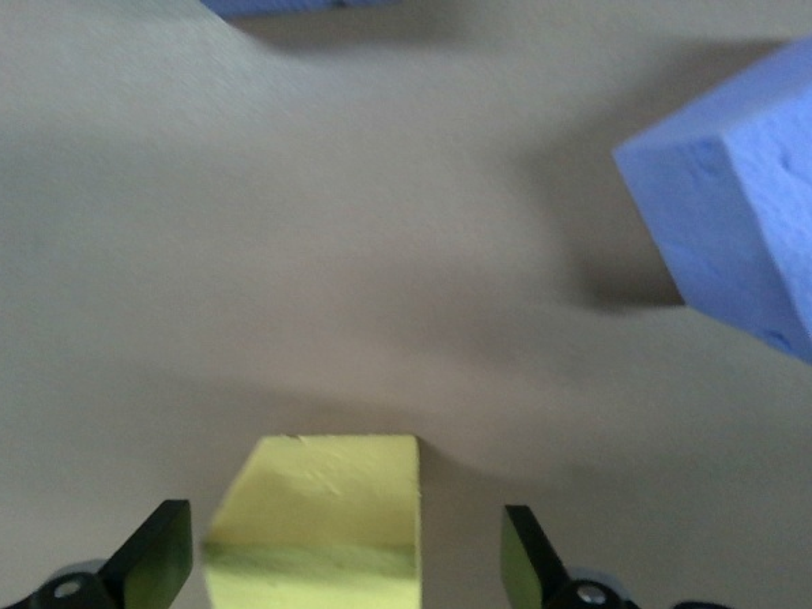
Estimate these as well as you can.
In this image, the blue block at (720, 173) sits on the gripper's right.
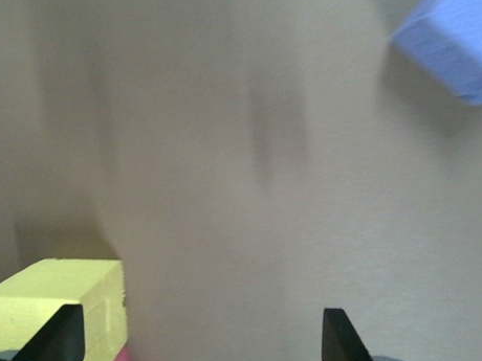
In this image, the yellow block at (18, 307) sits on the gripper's left.
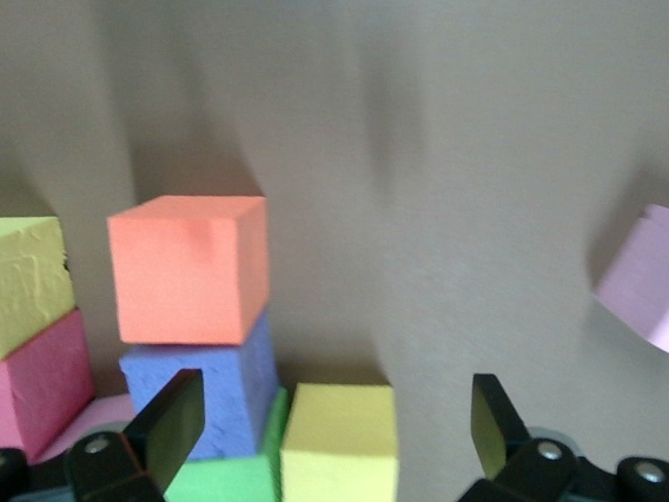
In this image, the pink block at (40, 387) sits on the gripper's left.
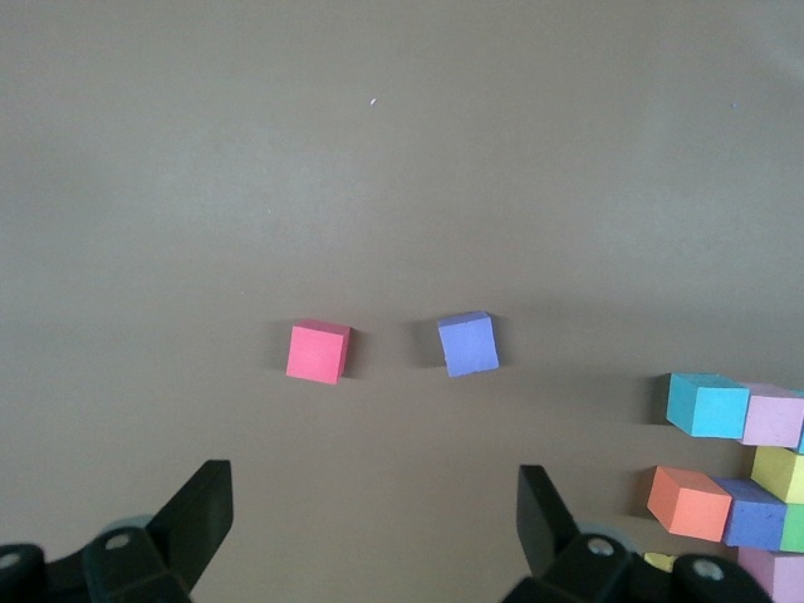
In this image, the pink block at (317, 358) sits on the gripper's left.
